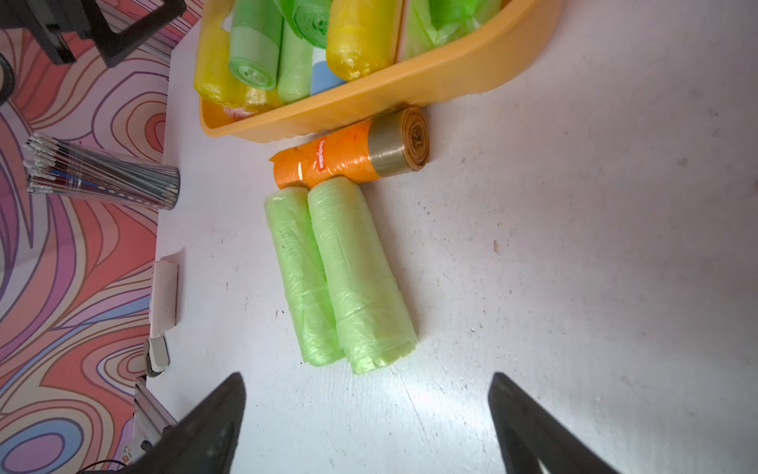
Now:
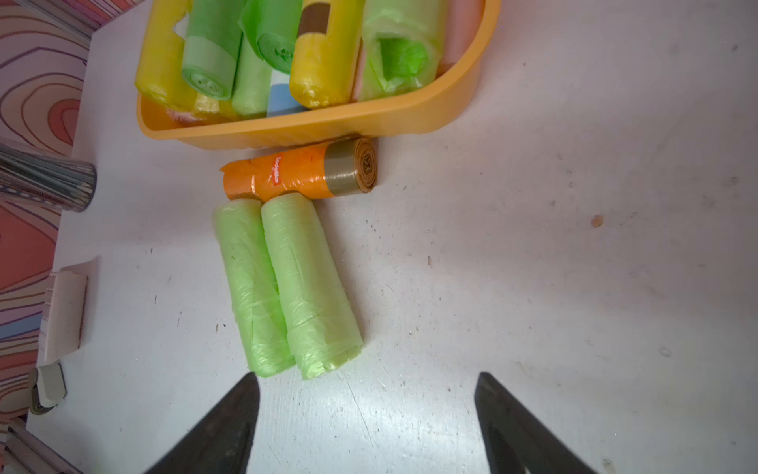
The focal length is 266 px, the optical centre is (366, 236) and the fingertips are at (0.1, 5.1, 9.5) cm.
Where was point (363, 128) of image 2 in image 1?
[411, 95]
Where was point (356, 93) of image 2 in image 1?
[400, 53]
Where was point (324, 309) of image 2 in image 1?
[372, 301]
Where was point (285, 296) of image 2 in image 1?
[333, 286]
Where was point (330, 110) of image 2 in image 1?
[369, 77]
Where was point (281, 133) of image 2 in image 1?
[323, 114]
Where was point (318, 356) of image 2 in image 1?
[367, 351]
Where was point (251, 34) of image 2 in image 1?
[288, 11]
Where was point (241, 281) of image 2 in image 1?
[291, 270]
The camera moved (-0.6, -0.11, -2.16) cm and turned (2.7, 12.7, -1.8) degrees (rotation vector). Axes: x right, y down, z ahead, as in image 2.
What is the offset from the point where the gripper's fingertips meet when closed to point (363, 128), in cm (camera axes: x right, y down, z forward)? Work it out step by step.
In image 1: (411, 95)
Lens distortion: small
Without the rotation = (411, 95) rotated by (-2.7, -12.7, 1.8) degrees = (355, 113)
Shift in y = 113 - 128 = -15 px
Pixels from centre = 113 - 236 = -123 px
Depth = (focal length * move down - pixels from centre * move ahead) / shift = (266 * (-0.11) - (-123) * (-2.16)) / (-15) = (-29.26 - 265.68) / (-15) = -294.94 / (-15) = 19.7 cm
Right of the camera ≈ -0.2 cm
Down from the camera ≈ -7.5 cm
From the fingertips = (right, down, depth) - fingertips = (-0.2, -7.5, 19.7) - (0.1, 5.1, 9.5) = (-0.3, -12.6, 10.2) cm
Would the fingertips close on that exact spot? no
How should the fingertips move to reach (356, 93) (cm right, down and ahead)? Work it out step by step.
In image 1: (400, 53)
Lens distortion: small, but non-square pixels can throw off triangulation
Depth ≈ 19.8 cm
Right of the camera ≈ -0.7 cm
Down from the camera ≈ -10.0 cm
From the fingertips = (right, down, depth) - fingertips = (-0.7, -10.0, 19.8) - (0.1, 5.1, 9.5) = (-0.8, -15.1, 10.3) cm
Would the fingertips close on that exact spot? no
